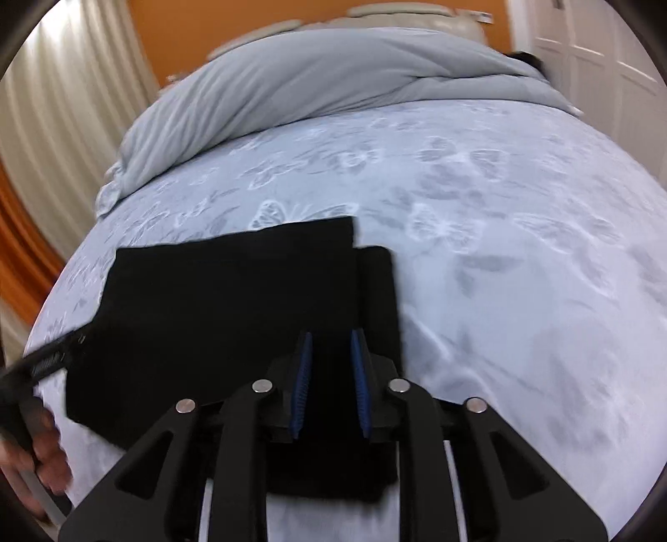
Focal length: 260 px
In this picture, how far from the camera is the point at (274, 56)? Answer in cm. No need to be exact.
Approximately 44 cm.
What's the depth to the point at (219, 306)? Answer in cm. No need to be exact.
Somewhere near 15 cm.
Compare the depth of the point at (267, 382) and the point at (328, 149); which is closer to the camera?
The point at (267, 382) is the nearer one.
